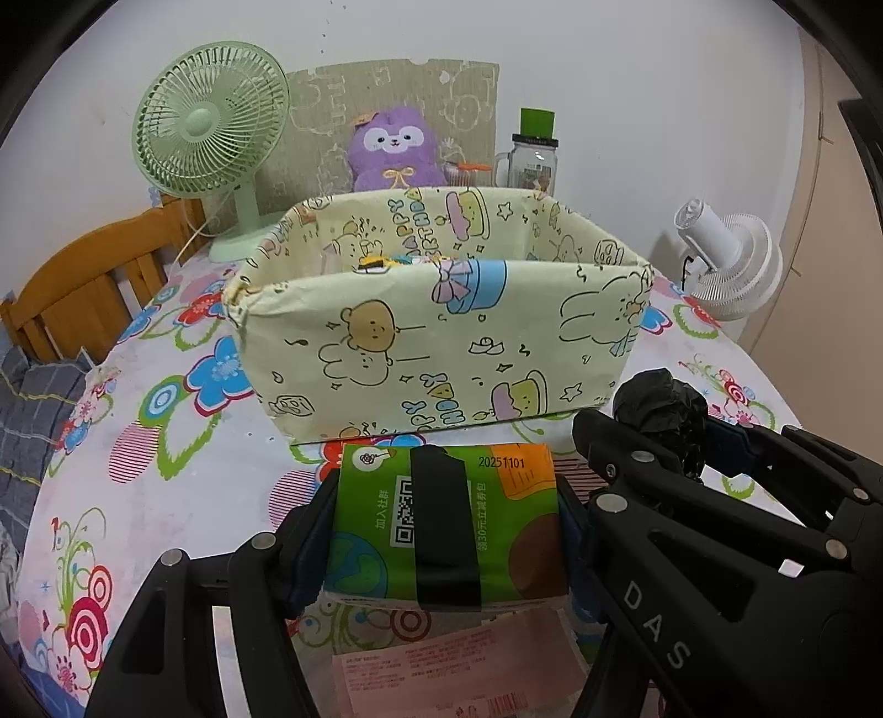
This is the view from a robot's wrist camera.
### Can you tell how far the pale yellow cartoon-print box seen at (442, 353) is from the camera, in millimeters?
I'd say 143 mm.

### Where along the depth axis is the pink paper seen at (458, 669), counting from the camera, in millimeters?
The pink paper seen at (458, 669) sits about 89 mm away.

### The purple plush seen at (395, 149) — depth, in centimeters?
The purple plush seen at (395, 149) sits about 40.4 cm away.

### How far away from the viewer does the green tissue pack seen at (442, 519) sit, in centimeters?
Roughly 9.4 cm.

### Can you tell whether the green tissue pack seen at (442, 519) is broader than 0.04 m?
No.

